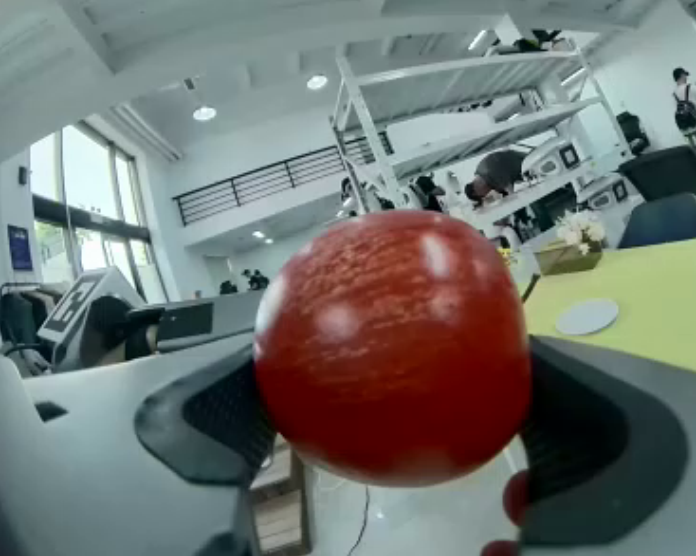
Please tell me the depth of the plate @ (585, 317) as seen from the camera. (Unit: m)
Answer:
0.557
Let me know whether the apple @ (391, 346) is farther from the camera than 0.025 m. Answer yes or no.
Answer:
yes
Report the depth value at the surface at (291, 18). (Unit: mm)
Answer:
1511
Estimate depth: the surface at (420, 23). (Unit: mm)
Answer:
1696
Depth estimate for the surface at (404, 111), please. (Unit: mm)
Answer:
1690
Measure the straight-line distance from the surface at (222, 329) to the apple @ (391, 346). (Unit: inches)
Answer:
4.8
